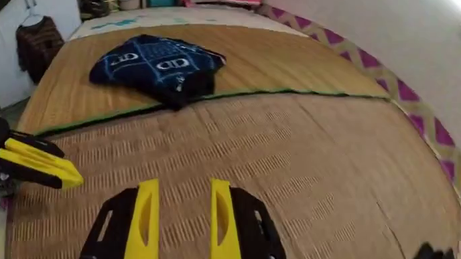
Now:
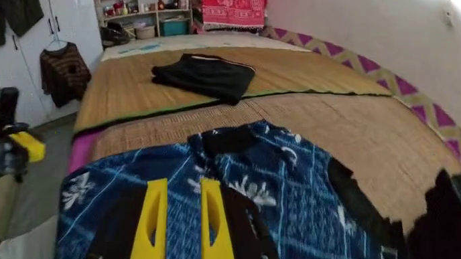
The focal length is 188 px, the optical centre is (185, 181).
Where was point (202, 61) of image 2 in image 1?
[160, 49]
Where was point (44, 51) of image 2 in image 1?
[20, 27]
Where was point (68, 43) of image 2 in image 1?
[44, 17]
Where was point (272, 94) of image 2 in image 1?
[233, 96]
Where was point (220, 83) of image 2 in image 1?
[169, 82]
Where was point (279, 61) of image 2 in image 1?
[262, 47]
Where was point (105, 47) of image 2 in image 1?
[83, 20]
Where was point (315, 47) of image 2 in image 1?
[313, 33]
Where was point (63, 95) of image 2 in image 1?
[39, 71]
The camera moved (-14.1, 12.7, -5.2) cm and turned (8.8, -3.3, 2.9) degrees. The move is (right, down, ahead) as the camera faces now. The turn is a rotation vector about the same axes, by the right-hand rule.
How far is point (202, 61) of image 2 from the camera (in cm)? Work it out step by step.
Match in image 1: (160, 49)
Lens distortion: too large to triangulate
Estimated depth ≈ 67.4 cm
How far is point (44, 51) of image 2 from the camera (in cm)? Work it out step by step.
Match in image 1: (20, 27)
Lens distortion: too large to triangulate
Estimated depth ≈ 139.9 cm
